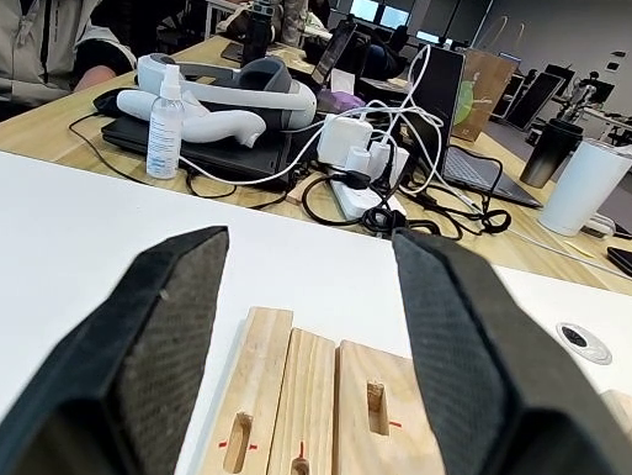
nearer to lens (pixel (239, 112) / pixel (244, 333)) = pixel (244, 333)
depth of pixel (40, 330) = 25 cm
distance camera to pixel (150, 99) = 52 cm
